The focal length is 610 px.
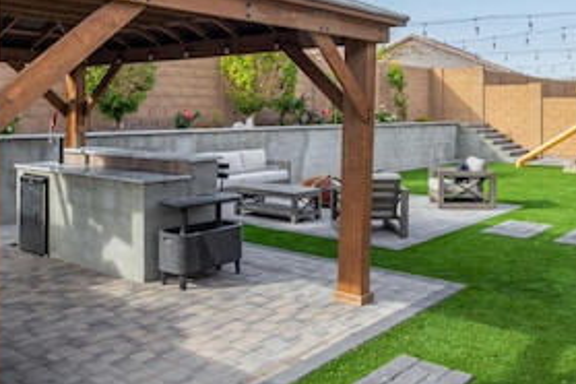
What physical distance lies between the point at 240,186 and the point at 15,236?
128 inches

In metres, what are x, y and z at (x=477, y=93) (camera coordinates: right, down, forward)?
(6.62, -3.50, 21.26)

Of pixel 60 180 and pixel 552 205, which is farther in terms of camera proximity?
pixel 552 205

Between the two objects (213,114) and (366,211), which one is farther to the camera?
(213,114)

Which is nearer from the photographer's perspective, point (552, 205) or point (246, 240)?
point (246, 240)

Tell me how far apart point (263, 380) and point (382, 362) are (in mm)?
848

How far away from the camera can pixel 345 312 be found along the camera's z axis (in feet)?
17.6

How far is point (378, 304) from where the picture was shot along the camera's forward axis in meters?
5.57

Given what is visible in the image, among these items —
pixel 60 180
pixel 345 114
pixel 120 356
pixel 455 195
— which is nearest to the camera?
pixel 120 356

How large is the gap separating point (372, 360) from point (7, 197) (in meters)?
6.66

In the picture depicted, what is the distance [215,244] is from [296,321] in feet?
4.58

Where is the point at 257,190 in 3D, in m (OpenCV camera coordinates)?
(-0.47, -0.06, 9.27)

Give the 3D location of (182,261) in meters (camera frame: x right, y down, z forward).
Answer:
(-1.00, 0.62, 5.93)

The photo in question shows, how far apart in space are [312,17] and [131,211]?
9.32 ft

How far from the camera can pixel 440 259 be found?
7231 millimetres

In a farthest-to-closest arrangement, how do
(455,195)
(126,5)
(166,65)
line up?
(166,65), (455,195), (126,5)

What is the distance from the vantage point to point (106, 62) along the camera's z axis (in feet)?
27.4

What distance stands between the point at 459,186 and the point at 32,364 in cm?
831

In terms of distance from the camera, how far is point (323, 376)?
4.14 m

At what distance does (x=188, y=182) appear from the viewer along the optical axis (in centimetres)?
669

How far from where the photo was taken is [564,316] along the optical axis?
17.4ft

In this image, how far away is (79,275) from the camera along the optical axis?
6.53m

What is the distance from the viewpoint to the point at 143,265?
20.6ft
